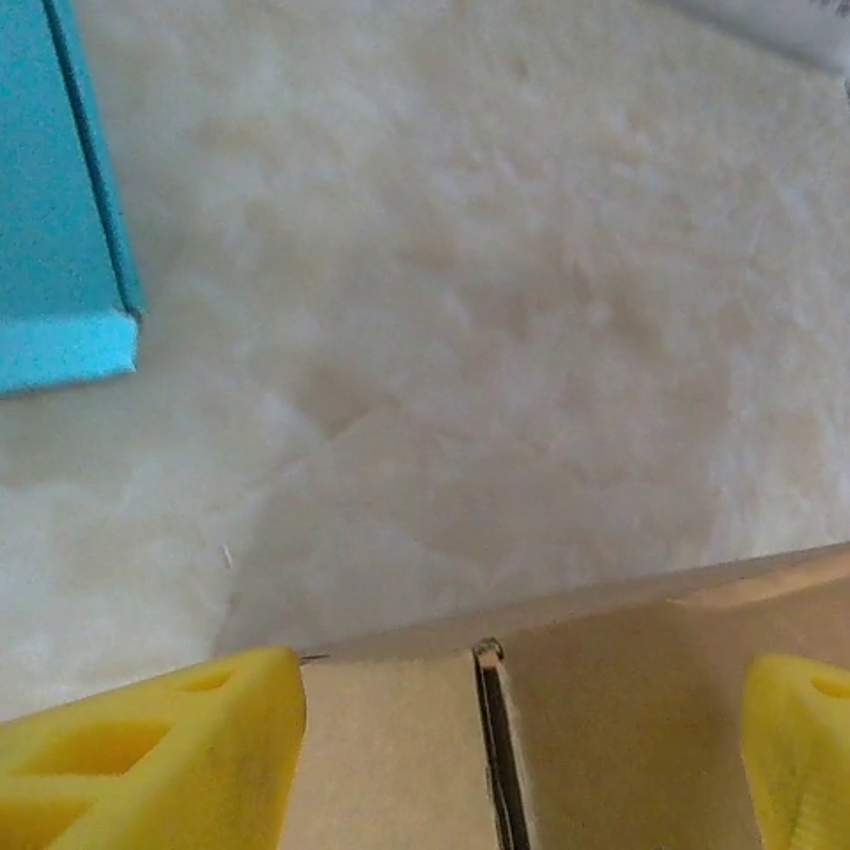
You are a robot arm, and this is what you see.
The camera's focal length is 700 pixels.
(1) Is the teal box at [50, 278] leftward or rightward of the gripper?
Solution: left
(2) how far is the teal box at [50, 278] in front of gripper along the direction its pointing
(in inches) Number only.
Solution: 4.0
